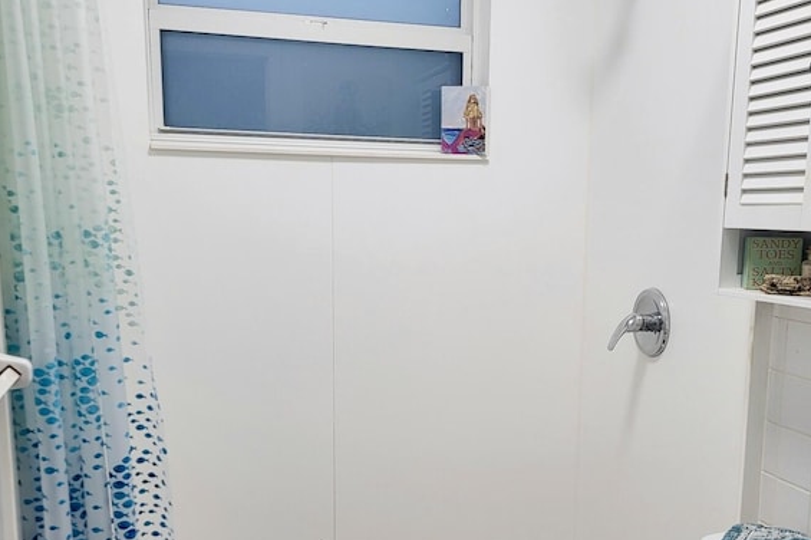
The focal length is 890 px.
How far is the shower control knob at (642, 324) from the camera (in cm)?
223.8
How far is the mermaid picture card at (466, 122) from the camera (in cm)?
245.3
